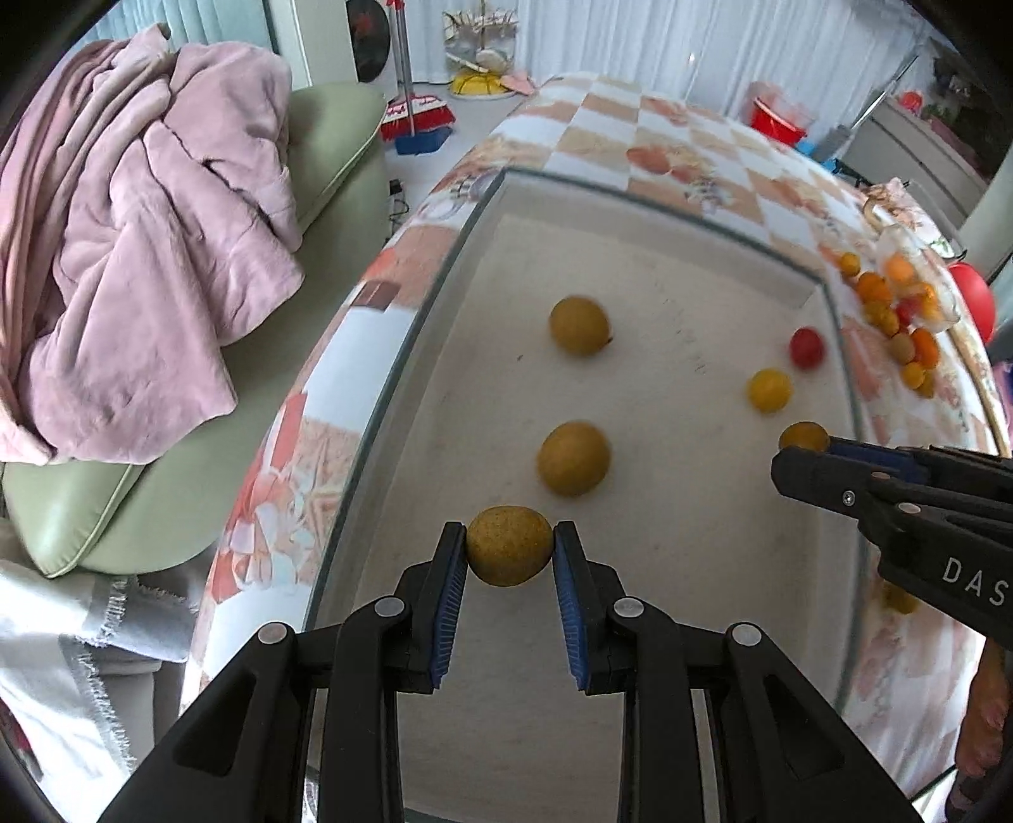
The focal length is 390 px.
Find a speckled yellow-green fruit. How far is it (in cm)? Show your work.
Position in the image: (508, 538)
Endpoints: (509, 505), (509, 585)
Size in the image = 585 - 505 = 80 px
Actual size ≈ 2.4 cm
Distance from the camera = focal length · actual size / size in the image = 390 · 2.4 / 80 = 11.7 cm
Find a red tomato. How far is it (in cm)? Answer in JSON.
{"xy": [807, 349], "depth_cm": 16.9}
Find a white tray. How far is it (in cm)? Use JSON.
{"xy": [687, 515], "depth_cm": 14.6}
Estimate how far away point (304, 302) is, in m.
0.567
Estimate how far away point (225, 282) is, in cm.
32.0
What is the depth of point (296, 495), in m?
0.143
